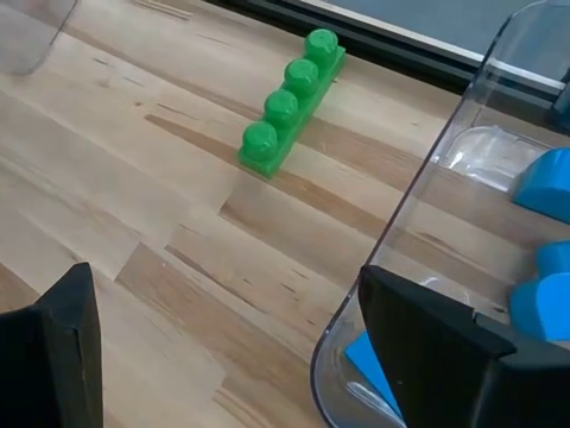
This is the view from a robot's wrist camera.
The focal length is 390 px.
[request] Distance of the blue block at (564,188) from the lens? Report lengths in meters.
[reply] Around 0.242 meters.
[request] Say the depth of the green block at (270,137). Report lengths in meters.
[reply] I'd say 0.291 meters.
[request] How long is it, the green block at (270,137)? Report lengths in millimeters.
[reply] 124 millimeters, roughly.
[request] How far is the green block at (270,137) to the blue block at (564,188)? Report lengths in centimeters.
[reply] About 19.4 centimeters apart.
